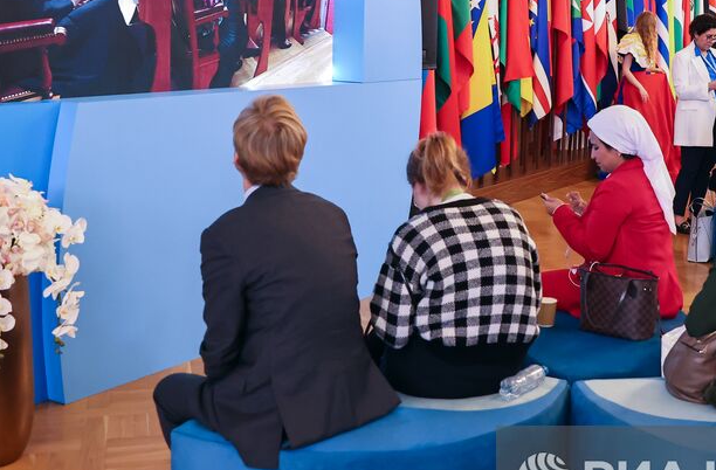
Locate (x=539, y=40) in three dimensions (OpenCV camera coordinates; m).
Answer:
(1.43, -1.53, 8.62)

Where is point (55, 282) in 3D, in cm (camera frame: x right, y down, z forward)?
(-100, 15, 394)

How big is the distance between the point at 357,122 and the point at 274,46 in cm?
62

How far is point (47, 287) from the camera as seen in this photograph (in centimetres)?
432

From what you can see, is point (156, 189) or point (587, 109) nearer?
point (156, 189)

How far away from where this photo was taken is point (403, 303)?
315 centimetres

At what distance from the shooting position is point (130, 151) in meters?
4.61

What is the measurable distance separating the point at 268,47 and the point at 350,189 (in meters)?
0.87

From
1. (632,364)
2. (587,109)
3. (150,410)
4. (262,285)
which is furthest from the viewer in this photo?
(587,109)

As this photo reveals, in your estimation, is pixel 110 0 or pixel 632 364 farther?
pixel 110 0

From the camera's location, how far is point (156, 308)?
483 cm

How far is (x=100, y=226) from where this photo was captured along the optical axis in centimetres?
453

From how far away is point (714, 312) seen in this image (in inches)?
116

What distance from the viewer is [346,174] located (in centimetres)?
584

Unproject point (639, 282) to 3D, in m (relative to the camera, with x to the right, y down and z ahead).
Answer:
(0.96, 0.16, 3.75)

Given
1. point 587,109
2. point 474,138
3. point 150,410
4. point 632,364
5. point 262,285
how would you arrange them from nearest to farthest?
1. point 262,285
2. point 632,364
3. point 150,410
4. point 474,138
5. point 587,109

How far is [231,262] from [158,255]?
197 cm

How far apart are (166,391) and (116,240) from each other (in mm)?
1590

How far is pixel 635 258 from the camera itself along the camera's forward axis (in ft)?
13.4

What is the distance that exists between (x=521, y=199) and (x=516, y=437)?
6.15m

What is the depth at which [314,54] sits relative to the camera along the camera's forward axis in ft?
19.1

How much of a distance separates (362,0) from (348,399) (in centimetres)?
339

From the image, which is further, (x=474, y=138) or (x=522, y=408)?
(x=474, y=138)
